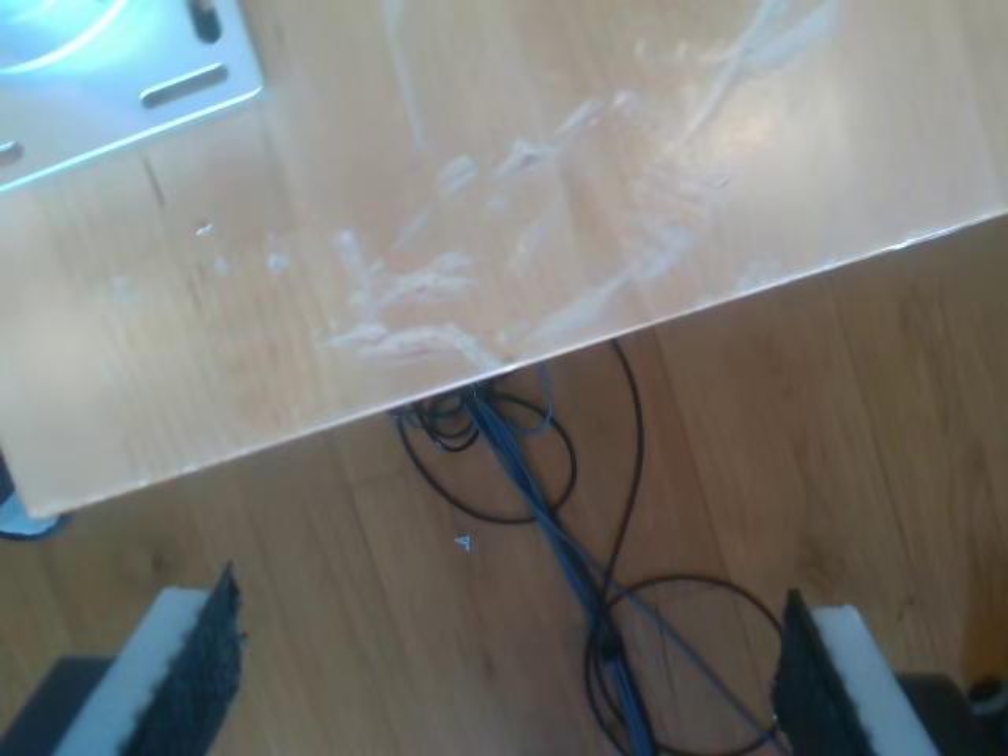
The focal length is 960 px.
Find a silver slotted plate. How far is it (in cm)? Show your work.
Location: (145, 77)
Edges: (97, 36), (135, 139)
Apparent size = √((135 − 97)² + (139 − 36)²) = 110 px
Physical size ≈ 3.5 cm
Distance from the camera = focal length × physical size ÷ apparent size = 960 × 3.5 ÷ 110 = 30.5 cm
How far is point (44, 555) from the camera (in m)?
0.907
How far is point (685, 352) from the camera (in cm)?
85.9
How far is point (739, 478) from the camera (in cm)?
87.6
